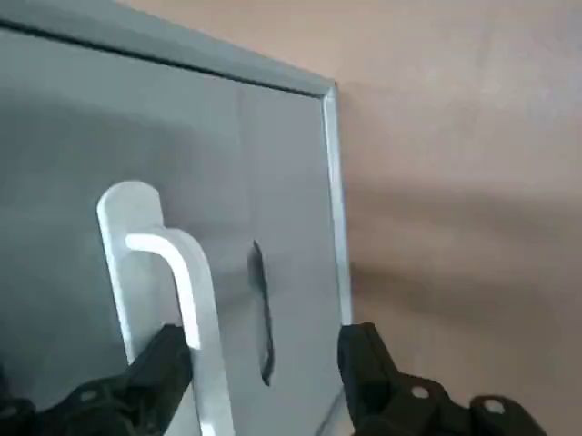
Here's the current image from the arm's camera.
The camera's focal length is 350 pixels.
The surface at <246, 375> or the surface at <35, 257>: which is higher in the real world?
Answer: The surface at <35, 257>.
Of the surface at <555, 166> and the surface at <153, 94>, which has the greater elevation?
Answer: The surface at <153, 94>.
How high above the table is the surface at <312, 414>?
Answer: 10.3 cm.
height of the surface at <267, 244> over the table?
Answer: 14.4 cm.
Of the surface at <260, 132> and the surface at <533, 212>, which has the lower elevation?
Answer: The surface at <533, 212>.
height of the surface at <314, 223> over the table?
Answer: 6.2 cm.
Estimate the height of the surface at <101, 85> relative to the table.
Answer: 25.1 cm.
